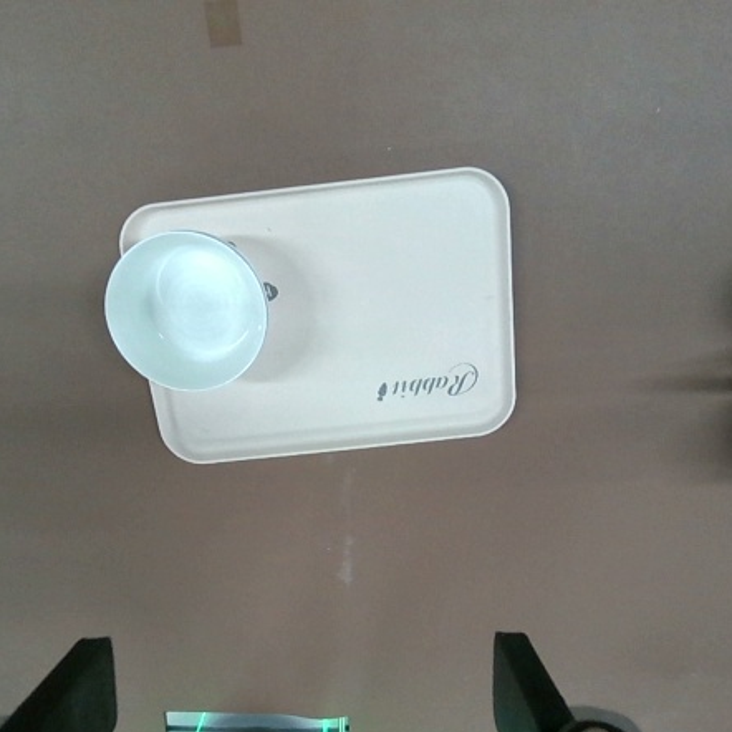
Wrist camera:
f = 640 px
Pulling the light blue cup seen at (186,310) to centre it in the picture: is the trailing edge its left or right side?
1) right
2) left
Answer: 2)
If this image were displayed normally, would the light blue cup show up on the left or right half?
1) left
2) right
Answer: 1)
